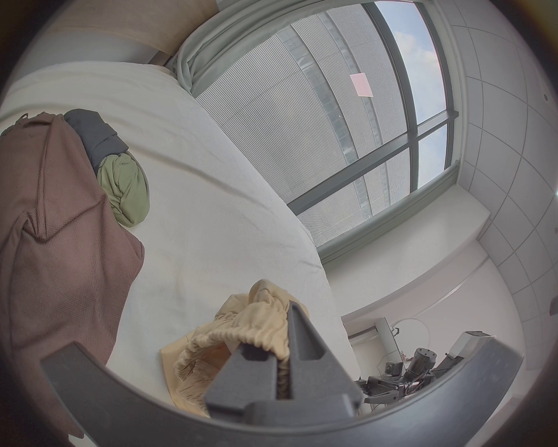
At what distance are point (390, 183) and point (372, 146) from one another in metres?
0.541

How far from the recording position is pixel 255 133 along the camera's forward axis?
1049mm

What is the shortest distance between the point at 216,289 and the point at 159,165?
31.9cm

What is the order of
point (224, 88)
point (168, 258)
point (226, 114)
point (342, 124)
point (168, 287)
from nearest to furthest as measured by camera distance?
1. point (168, 287)
2. point (168, 258)
3. point (224, 88)
4. point (226, 114)
5. point (342, 124)

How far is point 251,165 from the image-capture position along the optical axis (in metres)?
1.032

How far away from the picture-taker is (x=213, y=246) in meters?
0.342

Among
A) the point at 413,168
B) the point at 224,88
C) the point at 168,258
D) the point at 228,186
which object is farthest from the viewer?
the point at 413,168

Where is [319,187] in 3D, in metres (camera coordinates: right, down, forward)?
(0.411, -0.371, 1.478)

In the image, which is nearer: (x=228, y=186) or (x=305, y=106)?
(x=228, y=186)

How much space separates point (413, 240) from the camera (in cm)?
160.5

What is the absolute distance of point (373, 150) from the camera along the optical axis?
130.0 cm

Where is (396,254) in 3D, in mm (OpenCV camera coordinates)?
(1551, 399, 1658)

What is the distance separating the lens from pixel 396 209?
5.292 feet

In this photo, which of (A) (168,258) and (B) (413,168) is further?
(B) (413,168)

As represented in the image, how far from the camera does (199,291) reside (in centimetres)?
24.8

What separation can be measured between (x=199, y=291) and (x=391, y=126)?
6.285 feet

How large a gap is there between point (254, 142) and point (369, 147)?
3.695 ft

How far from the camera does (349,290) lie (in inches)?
69.32

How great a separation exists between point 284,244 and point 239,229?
34.6 centimetres

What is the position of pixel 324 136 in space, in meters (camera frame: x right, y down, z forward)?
(0.394, -0.752, 1.156)

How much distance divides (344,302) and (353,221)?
1050 mm

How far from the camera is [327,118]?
1042 millimetres

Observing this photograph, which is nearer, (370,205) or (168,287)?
(168,287)
